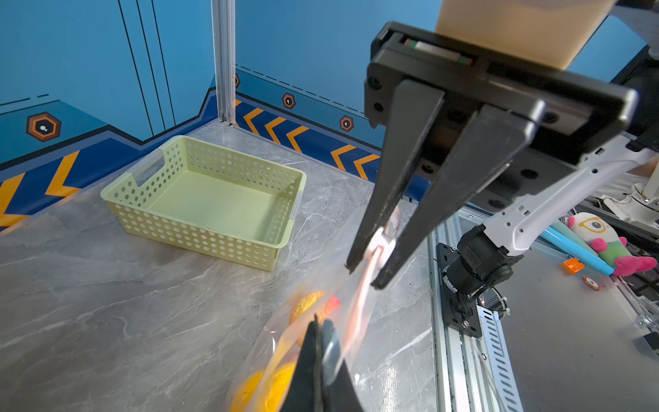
(1) Which is farther out, pixel [328, 73] or the pale green basket @ [196, 237]?
Solution: pixel [328, 73]
(2) For this image, determine the depth of pixel [289, 203]. (Unit: cm)
Solution: around 55.5 centimetres
(3) Looking at this photo, what's the depth of the white slider @ [383, 244]? (Unit: cm)
Solution: around 10.4 centimetres
